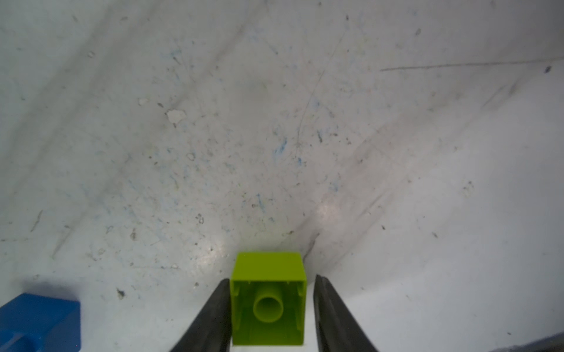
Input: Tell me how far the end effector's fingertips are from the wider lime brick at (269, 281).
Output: 0.017 m.
